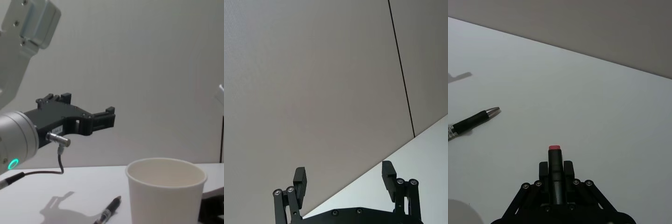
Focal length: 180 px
The direct distance between point 639,111 and the red-tipped rod at 555,161 works out to 0.143 m.
The distance between the camera and the red-tipped rod at 555,161 comes out to 0.166 m.
Between point 603,54 and point 549,124, the one more in the foreground is point 549,124.
Out of point 514,42 and point 639,111, the one further from the camera is point 514,42.
The Euclidean distance from point 514,42 to point 646,81 measures 0.233 m.
